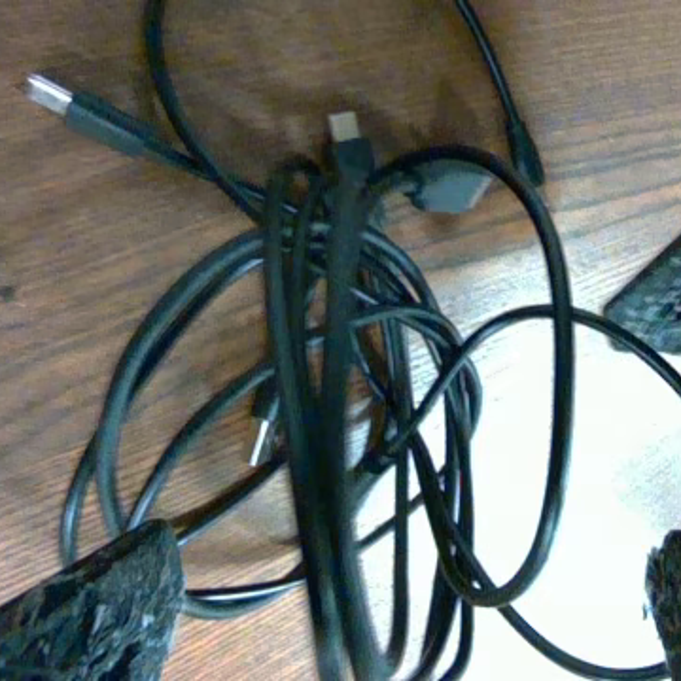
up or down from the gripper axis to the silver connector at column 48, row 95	up
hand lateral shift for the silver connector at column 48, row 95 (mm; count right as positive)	-80
